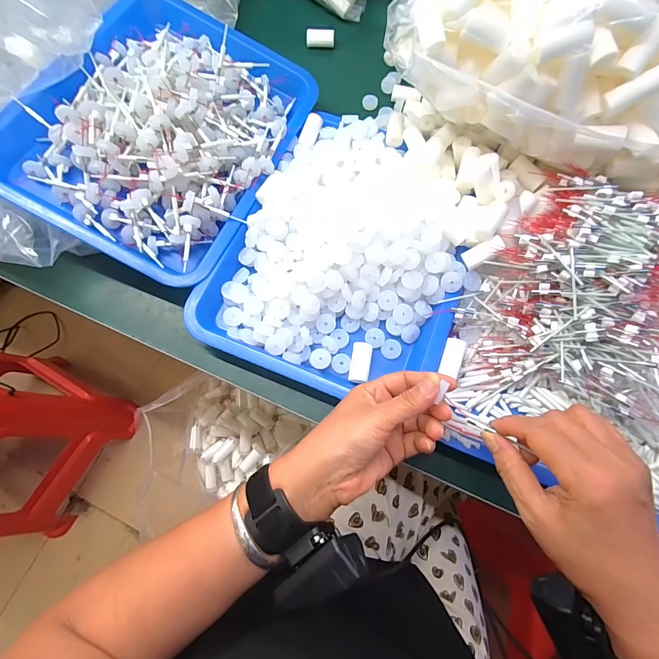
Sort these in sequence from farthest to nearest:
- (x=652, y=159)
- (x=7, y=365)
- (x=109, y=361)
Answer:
(x=109, y=361)
(x=7, y=365)
(x=652, y=159)

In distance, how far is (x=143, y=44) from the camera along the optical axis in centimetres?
43.5

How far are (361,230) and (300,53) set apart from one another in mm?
374

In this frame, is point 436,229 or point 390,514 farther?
point 390,514

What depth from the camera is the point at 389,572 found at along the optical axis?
391mm

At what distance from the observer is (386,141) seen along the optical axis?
425 millimetres

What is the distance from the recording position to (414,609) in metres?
0.367

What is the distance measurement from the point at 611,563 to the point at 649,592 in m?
0.027

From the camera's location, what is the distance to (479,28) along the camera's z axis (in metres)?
0.300

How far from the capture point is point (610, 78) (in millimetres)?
320

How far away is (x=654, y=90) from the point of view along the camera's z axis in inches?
11.78

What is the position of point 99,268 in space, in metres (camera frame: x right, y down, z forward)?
(-0.278, -0.074, 0.432)

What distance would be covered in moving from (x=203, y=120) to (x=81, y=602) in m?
0.443

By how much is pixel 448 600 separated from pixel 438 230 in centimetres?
43.2

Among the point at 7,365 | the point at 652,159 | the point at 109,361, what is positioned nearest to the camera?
the point at 652,159

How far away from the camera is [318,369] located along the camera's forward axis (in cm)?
36.9

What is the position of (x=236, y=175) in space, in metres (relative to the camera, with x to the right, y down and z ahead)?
(-0.104, -0.173, 0.399)

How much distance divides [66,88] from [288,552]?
51.8cm

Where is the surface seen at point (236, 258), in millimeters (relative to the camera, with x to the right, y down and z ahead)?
(-105, -81, 403)

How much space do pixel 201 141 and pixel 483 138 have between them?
1.041 ft

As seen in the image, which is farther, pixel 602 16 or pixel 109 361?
pixel 109 361

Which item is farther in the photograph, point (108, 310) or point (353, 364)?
point (108, 310)

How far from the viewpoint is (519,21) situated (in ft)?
0.969
